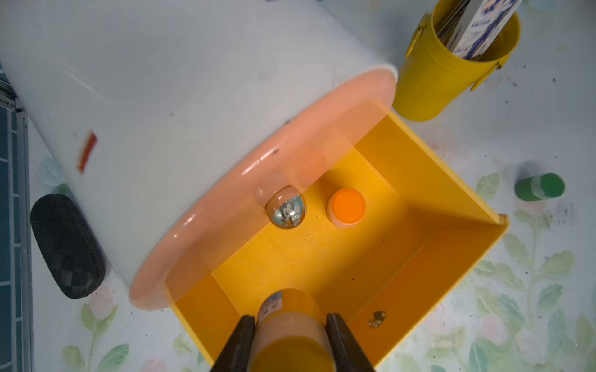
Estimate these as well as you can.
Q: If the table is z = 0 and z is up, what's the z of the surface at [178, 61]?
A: approximately 25.4 cm
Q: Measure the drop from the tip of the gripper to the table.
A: approximately 22.7 cm
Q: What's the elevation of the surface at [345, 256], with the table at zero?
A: approximately 8.9 cm
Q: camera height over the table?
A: approximately 32.9 cm
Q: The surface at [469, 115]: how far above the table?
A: approximately 0.0 cm
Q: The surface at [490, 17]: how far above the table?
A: approximately 13.6 cm
